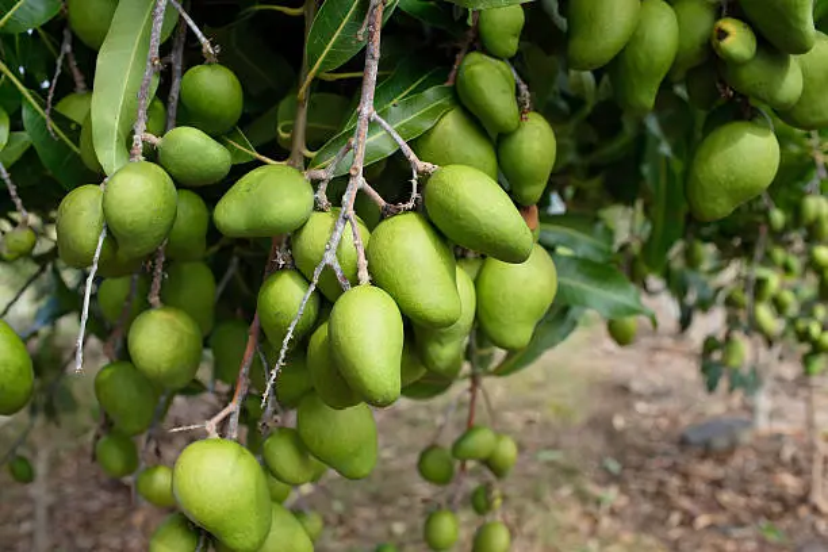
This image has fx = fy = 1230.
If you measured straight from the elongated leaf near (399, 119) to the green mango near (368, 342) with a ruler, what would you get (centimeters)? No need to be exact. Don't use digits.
twenty-six centimetres
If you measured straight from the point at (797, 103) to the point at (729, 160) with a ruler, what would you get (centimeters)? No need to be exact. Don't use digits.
eight centimetres
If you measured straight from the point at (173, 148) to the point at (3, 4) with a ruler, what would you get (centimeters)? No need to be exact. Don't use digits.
twenty-six centimetres
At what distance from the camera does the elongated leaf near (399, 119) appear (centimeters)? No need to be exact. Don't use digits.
one hundred four centimetres
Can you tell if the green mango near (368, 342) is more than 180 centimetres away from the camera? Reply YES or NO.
NO
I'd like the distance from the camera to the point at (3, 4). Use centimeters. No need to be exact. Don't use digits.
one hundred eight centimetres
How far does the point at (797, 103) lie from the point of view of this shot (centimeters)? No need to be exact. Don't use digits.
one hundred ten centimetres
